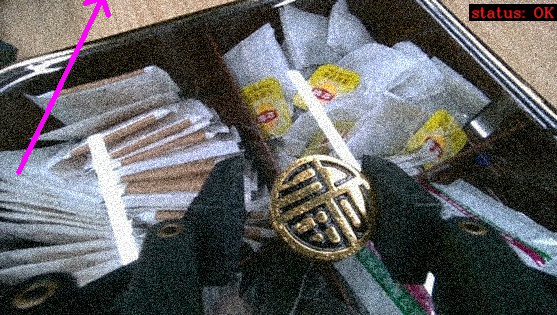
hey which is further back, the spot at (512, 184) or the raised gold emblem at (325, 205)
the spot at (512, 184)

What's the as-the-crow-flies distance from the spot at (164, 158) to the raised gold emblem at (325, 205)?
about 9.2 centimetres

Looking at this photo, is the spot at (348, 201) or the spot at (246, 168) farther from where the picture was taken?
the spot at (246, 168)

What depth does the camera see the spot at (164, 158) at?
about 14.1 centimetres

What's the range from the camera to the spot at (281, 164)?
about 13.4 centimetres

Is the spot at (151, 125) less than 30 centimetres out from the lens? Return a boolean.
true

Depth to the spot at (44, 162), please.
about 14.0 centimetres

